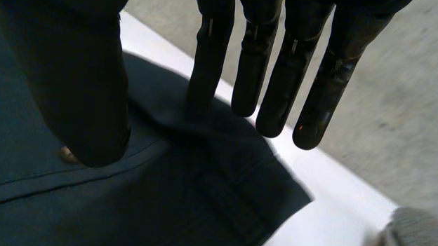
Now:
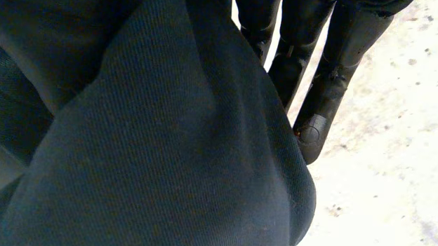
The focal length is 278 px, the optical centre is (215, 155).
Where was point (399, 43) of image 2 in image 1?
out of view
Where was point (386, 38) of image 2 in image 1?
out of view
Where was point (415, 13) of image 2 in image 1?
out of view
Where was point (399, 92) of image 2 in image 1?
out of view
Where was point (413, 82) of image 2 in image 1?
out of view
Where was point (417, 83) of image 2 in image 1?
out of view
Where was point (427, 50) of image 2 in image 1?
out of view
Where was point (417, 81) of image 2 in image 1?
out of view
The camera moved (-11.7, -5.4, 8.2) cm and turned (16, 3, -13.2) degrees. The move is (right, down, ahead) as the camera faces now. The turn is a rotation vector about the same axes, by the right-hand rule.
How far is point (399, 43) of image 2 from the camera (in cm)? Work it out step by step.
In image 1: out of view, so can't triangulate
Depth by eye ~ 49.7 cm
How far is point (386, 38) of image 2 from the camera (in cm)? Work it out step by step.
In image 1: out of view, so can't triangulate
Depth by eye ~ 50.6 cm
